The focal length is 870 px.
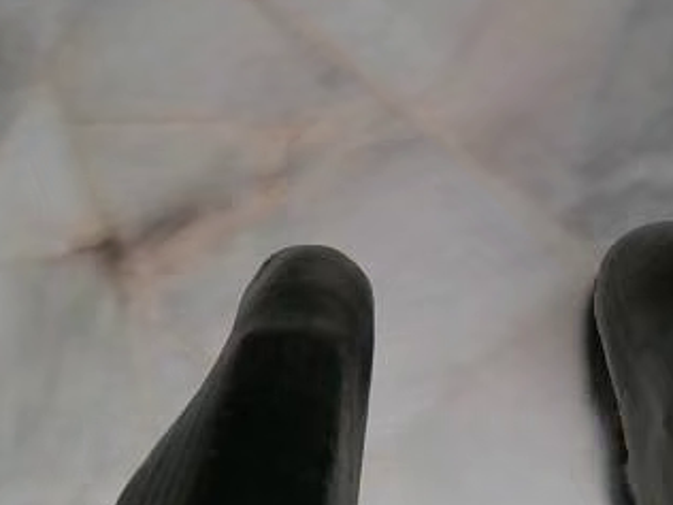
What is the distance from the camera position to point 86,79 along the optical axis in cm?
68.4

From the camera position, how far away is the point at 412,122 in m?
0.639

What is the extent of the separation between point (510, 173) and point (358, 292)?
555 millimetres

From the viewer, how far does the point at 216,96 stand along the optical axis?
665 mm

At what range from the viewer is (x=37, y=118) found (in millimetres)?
693

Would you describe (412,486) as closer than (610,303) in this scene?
No

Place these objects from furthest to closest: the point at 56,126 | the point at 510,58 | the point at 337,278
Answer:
the point at 56,126, the point at 510,58, the point at 337,278

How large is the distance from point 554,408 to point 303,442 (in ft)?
1.953

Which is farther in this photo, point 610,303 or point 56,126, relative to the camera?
point 56,126

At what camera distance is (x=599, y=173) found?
0.616m

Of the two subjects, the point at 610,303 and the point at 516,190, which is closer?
the point at 610,303

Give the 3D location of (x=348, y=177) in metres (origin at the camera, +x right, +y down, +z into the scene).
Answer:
(0.010, -0.055, 0.649)

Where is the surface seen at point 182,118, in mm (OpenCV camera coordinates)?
(-114, -101, 671)

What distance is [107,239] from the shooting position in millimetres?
684

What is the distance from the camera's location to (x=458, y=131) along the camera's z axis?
2.078 ft

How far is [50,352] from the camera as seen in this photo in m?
0.696

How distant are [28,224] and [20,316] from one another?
0.234 feet

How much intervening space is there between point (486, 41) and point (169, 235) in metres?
0.279

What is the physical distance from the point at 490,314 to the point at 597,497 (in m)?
0.157

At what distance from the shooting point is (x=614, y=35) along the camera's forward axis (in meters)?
0.611

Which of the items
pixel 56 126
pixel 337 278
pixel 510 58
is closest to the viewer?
pixel 337 278

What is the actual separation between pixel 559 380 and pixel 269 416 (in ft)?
1.941

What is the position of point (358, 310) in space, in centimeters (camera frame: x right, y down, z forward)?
(0.3, 0.6, 9.0)
